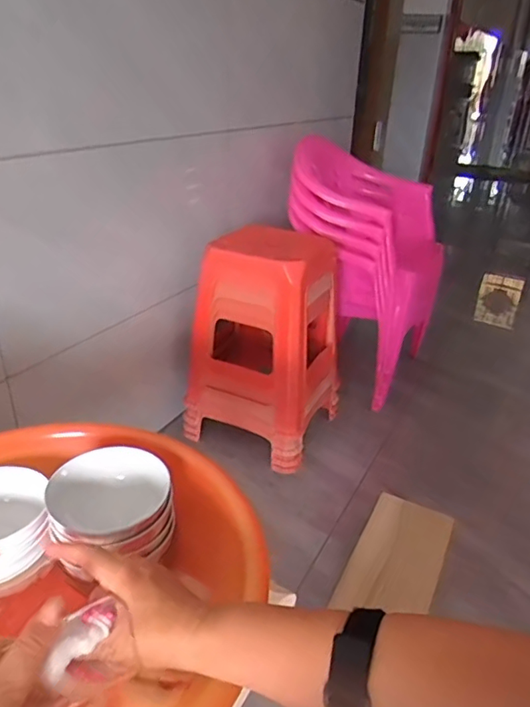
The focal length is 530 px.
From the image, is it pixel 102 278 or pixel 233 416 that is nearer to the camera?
pixel 102 278

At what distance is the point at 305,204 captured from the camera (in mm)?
1594

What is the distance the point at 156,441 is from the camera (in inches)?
22.66

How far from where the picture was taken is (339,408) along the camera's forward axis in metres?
1.702

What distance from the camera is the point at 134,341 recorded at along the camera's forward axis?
4.504 ft

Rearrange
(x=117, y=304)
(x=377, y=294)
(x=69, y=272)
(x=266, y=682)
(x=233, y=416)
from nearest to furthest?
(x=266, y=682) < (x=69, y=272) < (x=117, y=304) < (x=233, y=416) < (x=377, y=294)

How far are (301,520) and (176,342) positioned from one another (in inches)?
22.51

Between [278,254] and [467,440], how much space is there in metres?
0.824

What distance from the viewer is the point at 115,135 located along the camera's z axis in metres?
1.330

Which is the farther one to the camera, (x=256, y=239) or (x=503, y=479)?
(x=503, y=479)

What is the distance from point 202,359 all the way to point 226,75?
0.778 meters

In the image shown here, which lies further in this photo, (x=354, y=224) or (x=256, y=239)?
(x=354, y=224)

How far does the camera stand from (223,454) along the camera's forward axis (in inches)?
60.14

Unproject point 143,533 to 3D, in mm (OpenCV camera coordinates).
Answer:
(-106, 158, 463)

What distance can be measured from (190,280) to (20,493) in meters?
0.943

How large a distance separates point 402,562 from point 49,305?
0.916 metres

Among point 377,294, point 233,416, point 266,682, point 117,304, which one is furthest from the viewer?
point 377,294

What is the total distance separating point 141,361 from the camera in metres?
1.407

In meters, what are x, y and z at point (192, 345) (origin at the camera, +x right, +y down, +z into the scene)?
(-0.200, -0.023, 1.454)

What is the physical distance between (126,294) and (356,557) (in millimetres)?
802

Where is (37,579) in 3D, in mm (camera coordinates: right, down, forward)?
(-208, 206, 482)

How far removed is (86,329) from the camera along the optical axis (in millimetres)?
1261

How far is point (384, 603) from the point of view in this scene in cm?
100.0
